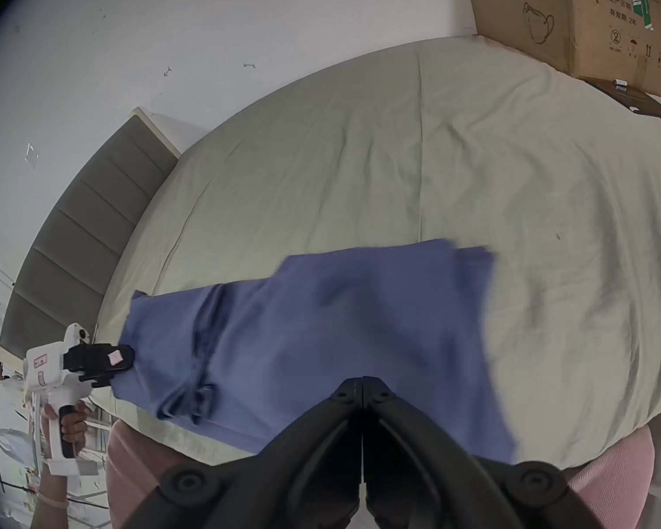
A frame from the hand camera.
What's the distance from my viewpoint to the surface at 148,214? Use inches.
Approx. 30.7 in.
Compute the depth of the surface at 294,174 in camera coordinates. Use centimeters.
Approx. 38.0 cm.
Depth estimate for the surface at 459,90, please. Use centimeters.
Approx. 34.2 cm.
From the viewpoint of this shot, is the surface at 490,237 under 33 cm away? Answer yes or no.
Yes.
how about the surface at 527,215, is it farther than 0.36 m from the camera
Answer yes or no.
No.
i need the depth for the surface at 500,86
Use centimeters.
Approx. 30.9 cm.
